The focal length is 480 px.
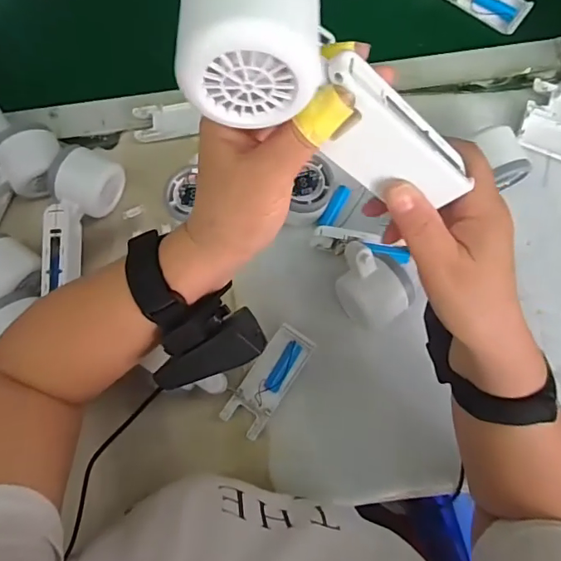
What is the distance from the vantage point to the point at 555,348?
497mm

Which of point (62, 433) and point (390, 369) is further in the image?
point (390, 369)

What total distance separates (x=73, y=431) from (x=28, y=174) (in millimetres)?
260

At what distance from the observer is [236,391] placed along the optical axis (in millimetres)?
445

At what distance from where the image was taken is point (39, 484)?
0.302 meters

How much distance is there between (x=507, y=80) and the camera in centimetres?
54.7

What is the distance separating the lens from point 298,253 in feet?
1.599

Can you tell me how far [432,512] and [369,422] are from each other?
1.047 ft

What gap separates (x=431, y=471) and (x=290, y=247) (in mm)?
246

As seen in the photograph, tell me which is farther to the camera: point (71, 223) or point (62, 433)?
point (71, 223)

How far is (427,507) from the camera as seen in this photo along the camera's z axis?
2.244 ft

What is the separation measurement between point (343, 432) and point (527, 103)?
0.401 m

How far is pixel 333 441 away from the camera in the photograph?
449 millimetres

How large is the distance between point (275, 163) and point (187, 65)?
6.3 centimetres

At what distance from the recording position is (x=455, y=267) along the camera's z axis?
26.8 cm

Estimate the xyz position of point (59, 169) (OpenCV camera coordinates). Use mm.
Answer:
(-206, -103, 438)

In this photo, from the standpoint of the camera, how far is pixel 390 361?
0.452m

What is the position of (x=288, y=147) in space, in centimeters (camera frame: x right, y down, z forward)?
(0.4, -6.3, 22.9)

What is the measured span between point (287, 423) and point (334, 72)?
329 millimetres

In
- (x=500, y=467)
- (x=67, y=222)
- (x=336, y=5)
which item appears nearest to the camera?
(x=500, y=467)

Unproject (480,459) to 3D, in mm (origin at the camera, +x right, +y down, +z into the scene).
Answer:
(145, 131, 364)

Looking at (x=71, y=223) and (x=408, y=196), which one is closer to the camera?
(x=408, y=196)

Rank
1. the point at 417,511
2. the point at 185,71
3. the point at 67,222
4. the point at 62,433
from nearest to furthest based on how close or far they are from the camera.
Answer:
the point at 185,71, the point at 62,433, the point at 67,222, the point at 417,511
